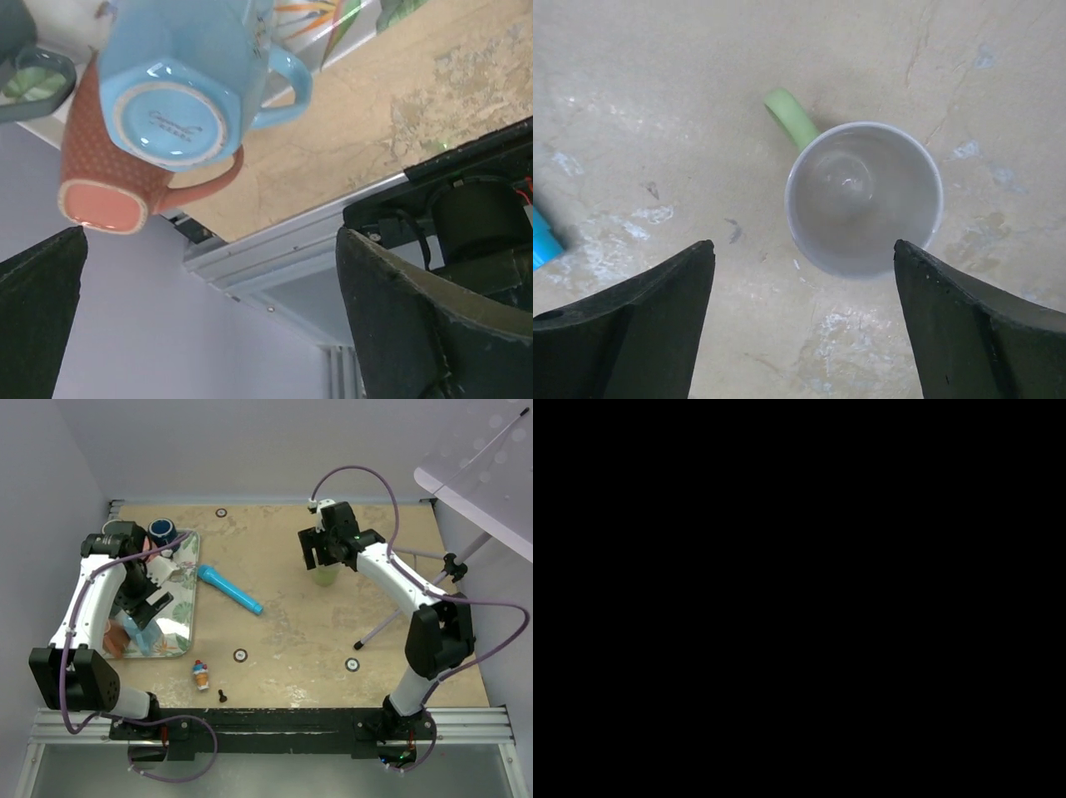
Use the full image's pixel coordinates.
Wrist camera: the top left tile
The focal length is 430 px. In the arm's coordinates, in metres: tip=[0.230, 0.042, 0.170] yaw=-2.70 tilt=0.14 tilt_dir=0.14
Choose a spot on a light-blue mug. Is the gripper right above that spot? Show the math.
Light-blue mug: pixel (188, 51)
Going straight down, the gripper lands at: (229, 144)
Offset right in the image ≈ -0.016 m
Offset up in the image ≈ 0.038 m
Image right, in the arm's axes = (cos(yaw), sin(yaw)) = (cos(-2.70), sin(-2.70)) = (-0.904, -0.427)
Image up, in the arm's axes = (-sin(yaw), cos(yaw)) = (0.427, -0.904)
Move = offset right × image right + offset up × image up = -0.016 × (-0.904, -0.427) + 0.038 × (0.427, -0.904) = (0.031, -0.028) m
Target = tip + move = (0.230, 0.042) + (0.031, -0.028) = (0.261, 0.014) m
Distance to move = √(0.031² + (-0.028)²) = 0.042 m
Lined up (within 0.02 m)? 0.042 ≥ 0.02, so no
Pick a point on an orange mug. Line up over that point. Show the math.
Orange mug: pixel (113, 170)
Going straight down, the gripper lands at: (229, 144)
Offset right in the image ≈ -0.063 m
Offset up in the image ≈ -0.043 m
Image right, in the arm's axes = (cos(yaw), sin(yaw)) = (cos(-2.70), sin(-2.70)) = (-0.904, -0.427)
Image up, in the arm's axes = (-sin(yaw), cos(yaw)) = (0.427, -0.904)
Move = offset right × image right + offset up × image up = -0.063 × (-0.904, -0.427) + (-0.043) × (0.427, -0.904) = (0.039, 0.066) m
Target = tip + move = (0.230, 0.042) + (0.039, 0.066) = (0.269, 0.108) m
Distance to move = √(0.039² + 0.066²) = 0.077 m
Lined up before the move (within 0.02 m)? 0.077 ≥ 0.02, so no
